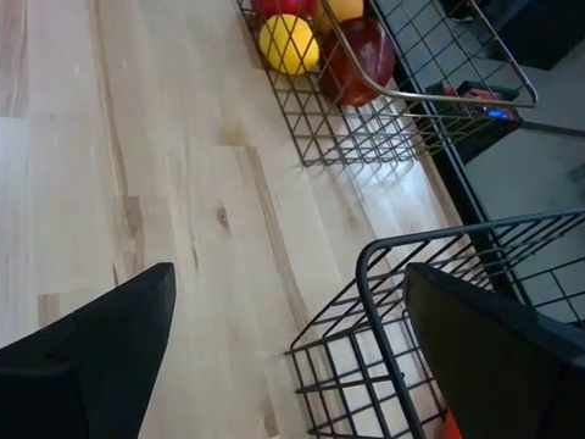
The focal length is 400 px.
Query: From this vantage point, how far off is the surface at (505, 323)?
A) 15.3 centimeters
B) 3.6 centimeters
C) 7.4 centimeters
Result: C
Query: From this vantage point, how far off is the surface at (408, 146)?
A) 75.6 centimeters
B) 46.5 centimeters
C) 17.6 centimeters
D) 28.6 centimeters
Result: B
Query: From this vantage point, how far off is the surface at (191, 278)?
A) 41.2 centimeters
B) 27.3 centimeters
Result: B
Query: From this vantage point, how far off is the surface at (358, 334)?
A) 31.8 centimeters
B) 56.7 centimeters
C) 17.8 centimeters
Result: A
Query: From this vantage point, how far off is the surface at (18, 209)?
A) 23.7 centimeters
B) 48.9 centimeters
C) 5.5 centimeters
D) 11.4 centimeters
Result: A
